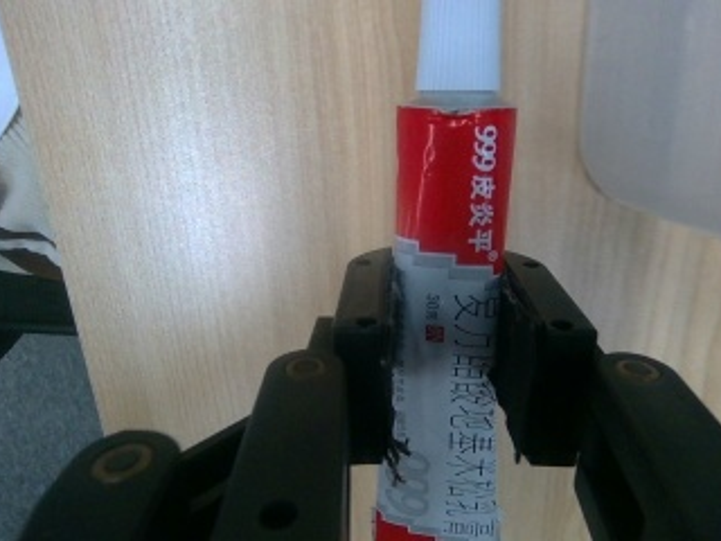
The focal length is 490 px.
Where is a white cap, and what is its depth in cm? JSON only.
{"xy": [458, 57], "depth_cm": 8.5}
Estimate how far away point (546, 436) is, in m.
0.080
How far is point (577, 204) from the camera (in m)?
0.173
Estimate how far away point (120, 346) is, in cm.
17.2
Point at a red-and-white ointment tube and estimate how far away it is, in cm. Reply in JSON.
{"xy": [456, 122], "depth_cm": 8.2}
